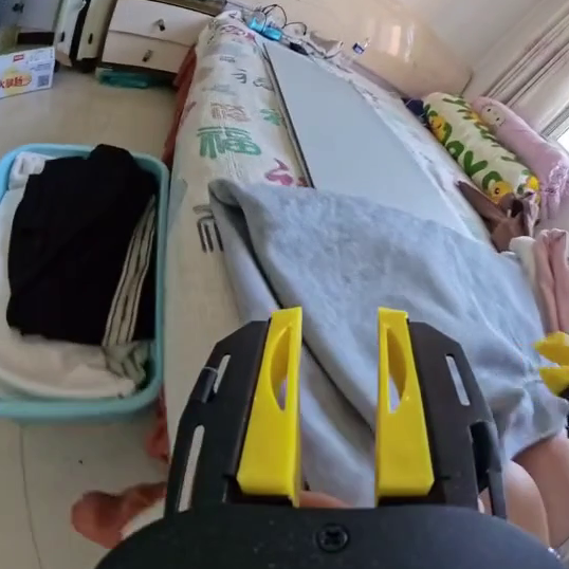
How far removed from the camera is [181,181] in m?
0.373

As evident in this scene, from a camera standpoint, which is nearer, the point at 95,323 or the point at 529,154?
the point at 95,323

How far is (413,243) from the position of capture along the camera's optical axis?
0.329 meters

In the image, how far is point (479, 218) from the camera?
2.779ft

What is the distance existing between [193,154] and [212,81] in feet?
1.117

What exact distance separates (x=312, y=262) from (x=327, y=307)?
4.5 cm

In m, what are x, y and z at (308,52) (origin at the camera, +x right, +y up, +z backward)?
(0.068, 1.238, -1.313)

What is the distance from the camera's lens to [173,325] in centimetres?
25.9

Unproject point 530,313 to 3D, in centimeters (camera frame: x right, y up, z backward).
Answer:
(43.5, -4.7, -40.6)

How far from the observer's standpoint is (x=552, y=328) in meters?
0.470

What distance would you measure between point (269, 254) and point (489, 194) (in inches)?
59.62

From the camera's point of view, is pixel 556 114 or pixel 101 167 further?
pixel 556 114

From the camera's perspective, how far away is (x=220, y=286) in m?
0.263

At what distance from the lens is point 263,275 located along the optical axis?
0.256 meters

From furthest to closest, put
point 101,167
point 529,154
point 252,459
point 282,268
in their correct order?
1. point 529,154
2. point 101,167
3. point 282,268
4. point 252,459

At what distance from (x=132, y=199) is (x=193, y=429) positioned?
0.558 meters

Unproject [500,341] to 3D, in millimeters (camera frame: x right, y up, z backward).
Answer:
(270, -70, -302)

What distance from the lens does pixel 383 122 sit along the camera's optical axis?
0.945m

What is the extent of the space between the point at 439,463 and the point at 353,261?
23.9cm

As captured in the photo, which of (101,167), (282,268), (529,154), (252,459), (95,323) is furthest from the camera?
(529,154)

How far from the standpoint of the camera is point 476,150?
1295 millimetres

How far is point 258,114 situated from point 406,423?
60.2cm

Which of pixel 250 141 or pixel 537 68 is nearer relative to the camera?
pixel 250 141
